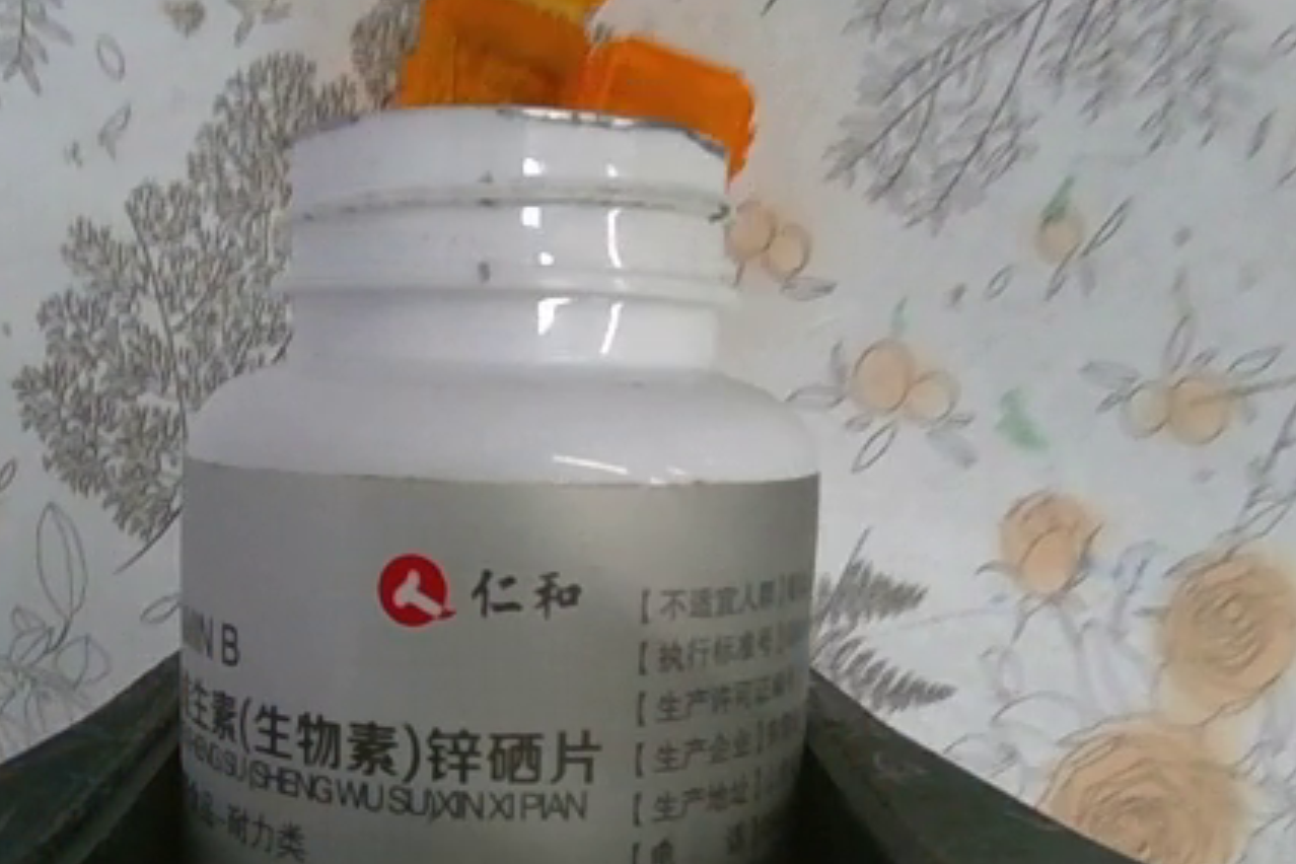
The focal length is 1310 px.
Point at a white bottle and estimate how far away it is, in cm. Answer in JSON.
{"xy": [500, 506], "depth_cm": 8.3}
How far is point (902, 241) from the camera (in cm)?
24.3
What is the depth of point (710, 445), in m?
0.09
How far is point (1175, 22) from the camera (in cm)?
24.3
